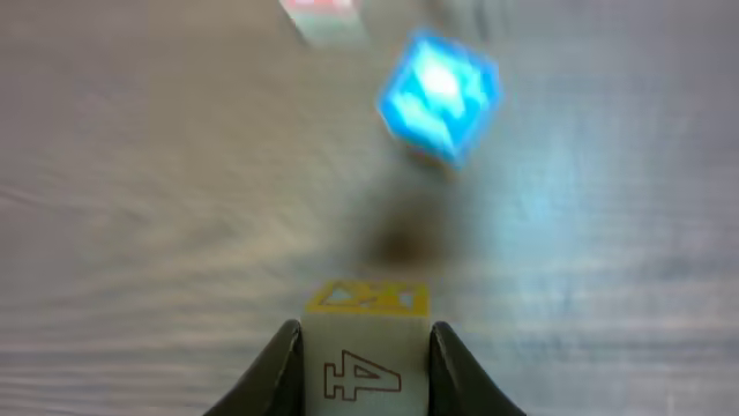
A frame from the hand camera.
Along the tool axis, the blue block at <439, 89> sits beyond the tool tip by 0.052m.
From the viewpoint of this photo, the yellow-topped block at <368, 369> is 0.084m away.
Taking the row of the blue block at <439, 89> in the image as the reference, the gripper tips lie below it.
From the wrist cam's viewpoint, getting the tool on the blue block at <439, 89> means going up.
